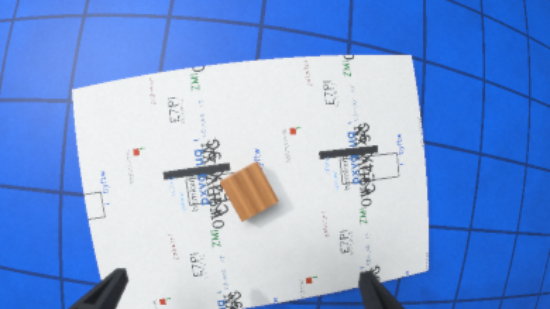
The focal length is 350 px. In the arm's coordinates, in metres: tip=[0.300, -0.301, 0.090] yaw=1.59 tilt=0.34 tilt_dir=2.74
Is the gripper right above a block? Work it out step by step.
Block: pixel (248, 191)
Going straight down, the gripper lands at: (231, 230)
Error right in the image ≈ 0.007 m
Error up in the image ≈ 0.023 m
Image right, in the arm's axes = (cos(yaw), sin(yaw)) = (cos(1.59), sin(1.59)) = (-0.019, 1.000)
Image up, in the arm's axes = (-sin(yaw), cos(yaw)) = (-1.000, -0.019)
Move = error right · image right + error up · image up = 0.007 · (-0.019, 1.000) + 0.023 · (-1.000, -0.019) = (-0.023, 0.007) m
Goal = tip + move = (0.300, -0.301) + (-0.023, 0.007) = (0.277, -0.294) m
Distance to move = √((-0.023)² + 0.007²) = 0.024 m
Lined up (within 0.02 m)? 0.024 ≥ 0.02, so no
